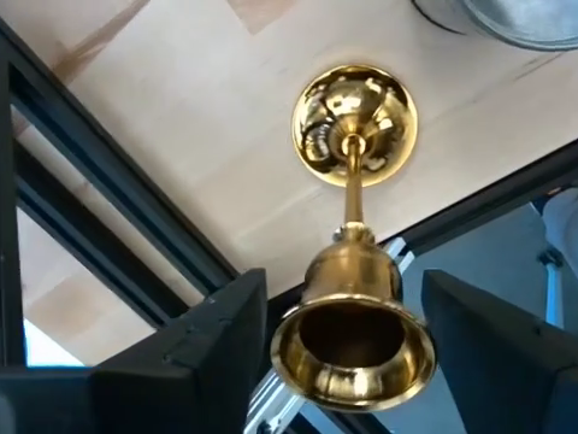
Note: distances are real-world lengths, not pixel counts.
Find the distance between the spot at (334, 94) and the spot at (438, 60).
0.055 m or so.
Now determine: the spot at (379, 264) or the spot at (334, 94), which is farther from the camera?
The farther one is the spot at (334, 94).
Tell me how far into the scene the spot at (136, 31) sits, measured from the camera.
Looks like 0.210 m.
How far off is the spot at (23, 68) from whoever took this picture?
Approximately 0.213 m.
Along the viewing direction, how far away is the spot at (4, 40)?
Its depth is about 0.213 m.
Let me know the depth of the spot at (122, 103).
The camera is 0.231 m from the spot at (122, 103).
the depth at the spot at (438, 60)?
Maybe 0.193 m.
